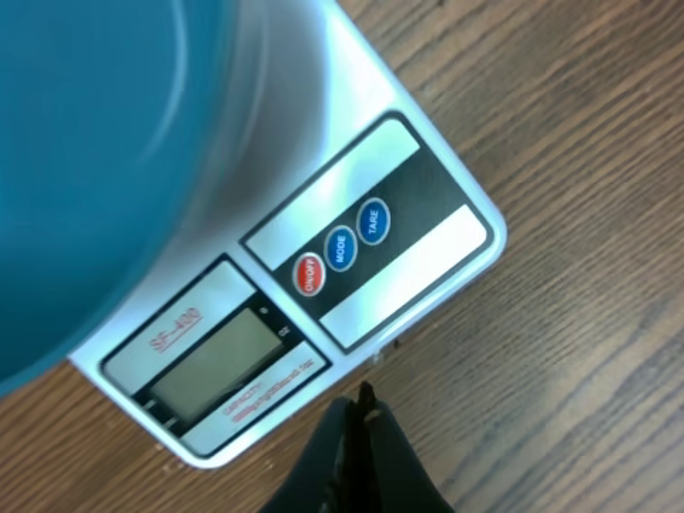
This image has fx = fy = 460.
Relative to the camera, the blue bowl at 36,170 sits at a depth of 5.6 inches.
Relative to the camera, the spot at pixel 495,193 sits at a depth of 6.5 inches.
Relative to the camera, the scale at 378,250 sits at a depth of 6.2 inches.
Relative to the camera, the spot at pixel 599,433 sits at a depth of 7.0 inches.
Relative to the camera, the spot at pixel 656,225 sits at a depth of 6.3 inches.
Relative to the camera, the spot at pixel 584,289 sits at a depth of 6.6 inches.
